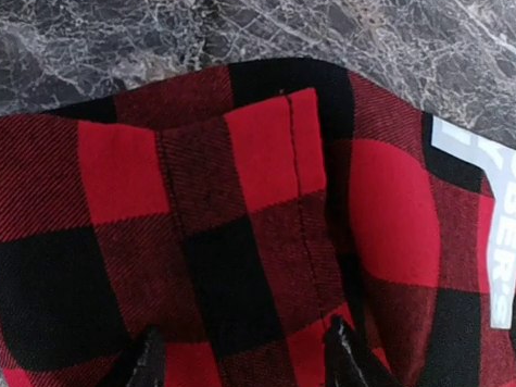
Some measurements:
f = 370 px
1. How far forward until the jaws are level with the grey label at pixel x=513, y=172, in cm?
5.0 cm ahead.
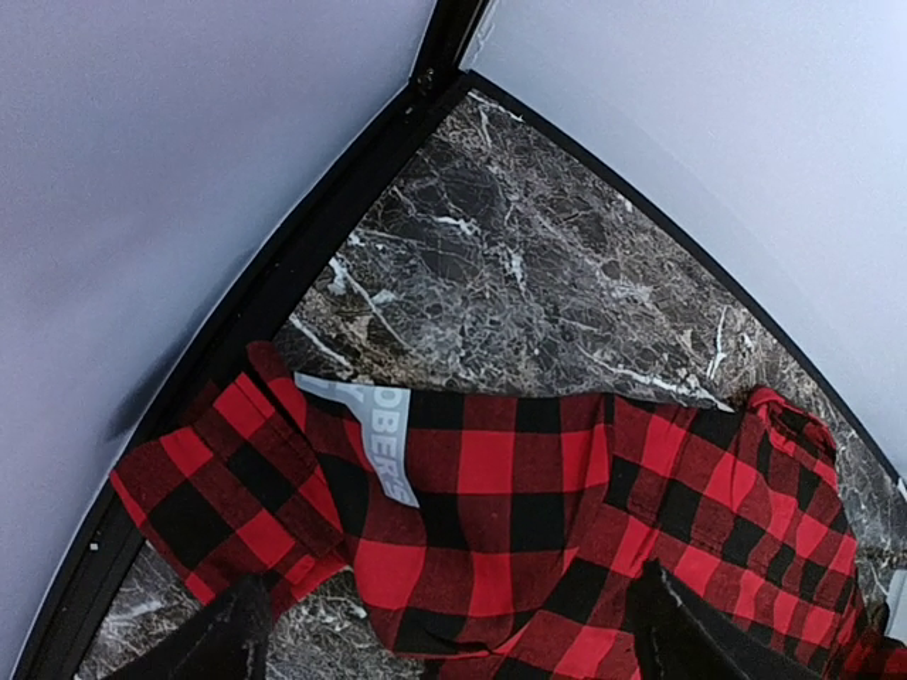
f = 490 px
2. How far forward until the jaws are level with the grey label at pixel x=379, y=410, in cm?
17.6 cm ahead.
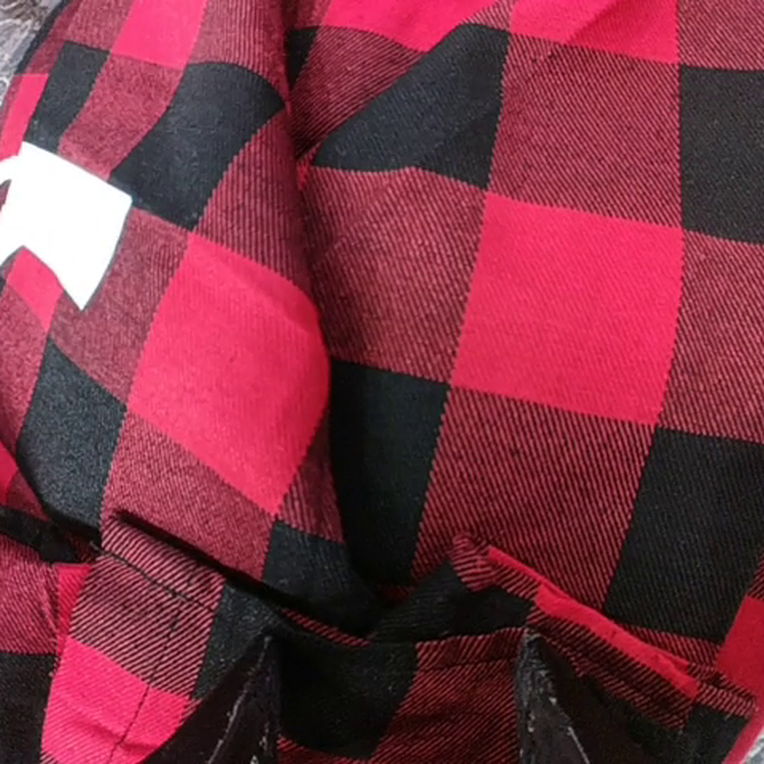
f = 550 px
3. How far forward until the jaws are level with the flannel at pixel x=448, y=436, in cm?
2.0 cm ahead.
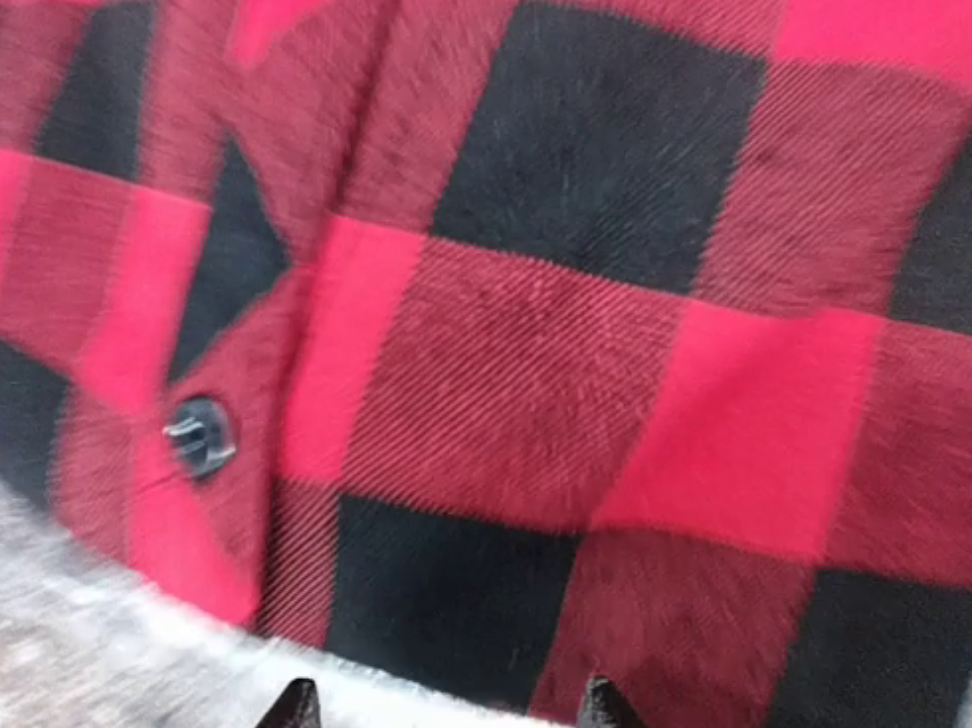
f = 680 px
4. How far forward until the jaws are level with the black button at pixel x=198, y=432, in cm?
2.9 cm ahead.
